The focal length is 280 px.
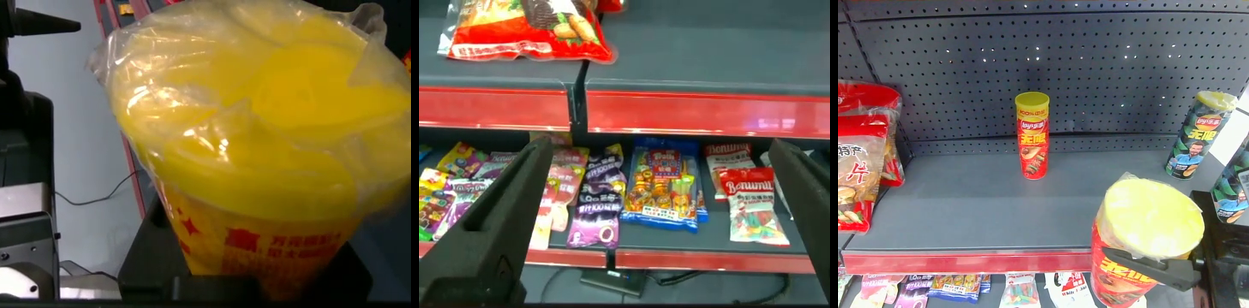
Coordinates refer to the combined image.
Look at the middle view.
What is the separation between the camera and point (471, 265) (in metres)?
0.071

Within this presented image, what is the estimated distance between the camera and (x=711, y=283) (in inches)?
31.71

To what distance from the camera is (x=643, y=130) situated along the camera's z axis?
0.265 metres

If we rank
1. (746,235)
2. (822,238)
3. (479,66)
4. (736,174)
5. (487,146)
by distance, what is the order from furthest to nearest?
(487,146)
(736,174)
(746,235)
(479,66)
(822,238)

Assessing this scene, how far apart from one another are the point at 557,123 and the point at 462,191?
42.4cm

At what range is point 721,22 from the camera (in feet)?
1.092

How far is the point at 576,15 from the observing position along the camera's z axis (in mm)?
277

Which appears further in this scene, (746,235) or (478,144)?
(478,144)

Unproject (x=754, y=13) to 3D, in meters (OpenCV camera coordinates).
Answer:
(0.164, -0.177, 0.347)

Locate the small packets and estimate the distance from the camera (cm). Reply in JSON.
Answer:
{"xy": [660, 184], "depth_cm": 56.5}

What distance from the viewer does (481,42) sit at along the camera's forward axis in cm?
29.3

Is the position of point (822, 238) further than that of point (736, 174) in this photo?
No

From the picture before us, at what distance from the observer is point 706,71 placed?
0.265 m

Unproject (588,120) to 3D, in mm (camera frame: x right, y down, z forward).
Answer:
(-32, -31, 268)

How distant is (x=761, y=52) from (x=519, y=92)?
9.59 inches

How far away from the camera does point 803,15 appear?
343 millimetres

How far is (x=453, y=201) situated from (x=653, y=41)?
0.529 meters

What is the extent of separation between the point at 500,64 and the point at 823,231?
30.1 centimetres
